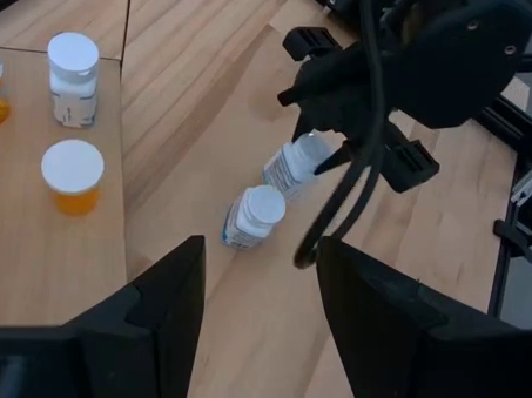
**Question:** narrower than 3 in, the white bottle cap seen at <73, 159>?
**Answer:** yes

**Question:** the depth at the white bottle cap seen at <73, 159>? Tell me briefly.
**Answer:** Close to 11.5 in.

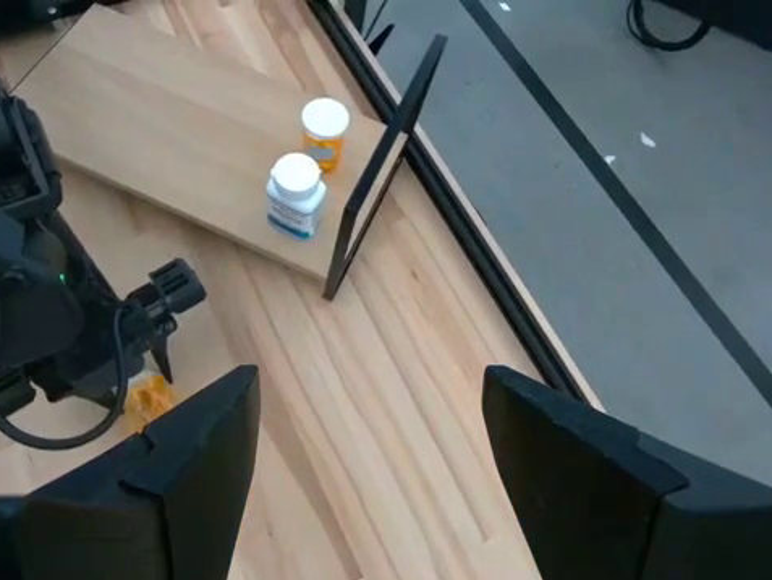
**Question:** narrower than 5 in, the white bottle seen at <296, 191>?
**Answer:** yes

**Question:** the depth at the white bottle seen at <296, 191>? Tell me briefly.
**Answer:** Close to 17.6 in.

